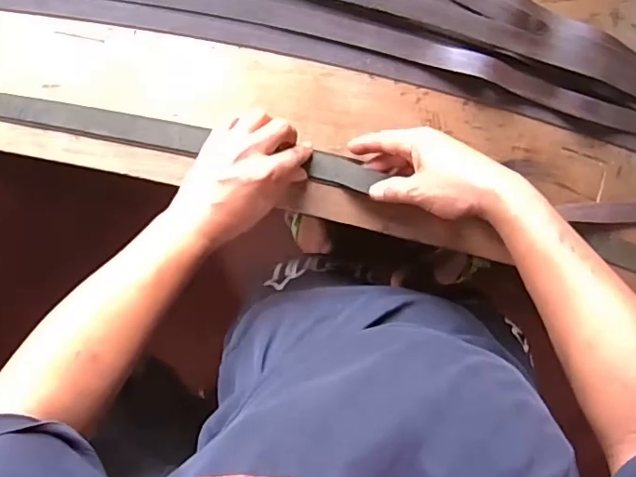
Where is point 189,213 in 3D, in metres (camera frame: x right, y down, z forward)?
(-0.109, -0.022, 0.481)

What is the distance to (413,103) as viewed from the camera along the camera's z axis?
550mm

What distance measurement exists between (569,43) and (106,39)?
47.0 centimetres

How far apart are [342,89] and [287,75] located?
5.6cm

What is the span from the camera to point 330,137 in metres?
0.56

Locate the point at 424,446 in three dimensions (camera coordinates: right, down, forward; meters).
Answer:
(0.059, 0.109, 0.288)

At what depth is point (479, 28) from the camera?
1.704ft

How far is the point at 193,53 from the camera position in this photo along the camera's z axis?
0.54 meters

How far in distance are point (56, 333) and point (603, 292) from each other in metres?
0.40

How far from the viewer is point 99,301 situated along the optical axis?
0.41m

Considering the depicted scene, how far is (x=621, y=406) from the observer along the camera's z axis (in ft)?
1.15

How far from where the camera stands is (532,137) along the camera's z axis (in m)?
0.56

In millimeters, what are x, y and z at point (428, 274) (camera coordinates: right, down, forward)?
(263, 83, 1347)

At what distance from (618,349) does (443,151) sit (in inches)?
8.33

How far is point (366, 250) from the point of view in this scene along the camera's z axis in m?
1.41

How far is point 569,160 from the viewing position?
571 millimetres
